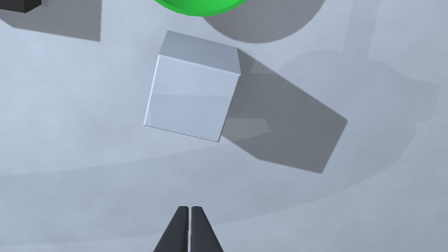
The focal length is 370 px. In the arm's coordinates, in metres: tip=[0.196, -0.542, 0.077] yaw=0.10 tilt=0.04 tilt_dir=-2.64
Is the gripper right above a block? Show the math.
Block: at (192, 86)
Where the gripper would land: (200, 87)
Error right in the image ≈ -0.005 m
Error up in the image ≈ 0.000 m
Image right, in the arm's axes = (cos(yaw), sin(yaw)) = (cos(0.10), sin(0.10)) = (0.995, 0.100)
Image up, in the arm's axes = (-sin(yaw), cos(yaw)) = (-0.100, 0.995)
Move = error right * image right + error up * image up = -0.005 * (0.995, 0.100) + 0.000 * (-0.100, 0.995) = (-0.005, -0.001) m
New position = tip + move = (0.196, -0.542) + (-0.005, -0.001) = (0.191, -0.543) m
Length of the move = sqrt((-0.005)^2 + (-0.001)^2) = 0.005 m
Lined up (within 0.02 m)? 0.005 < 0.02, so yes
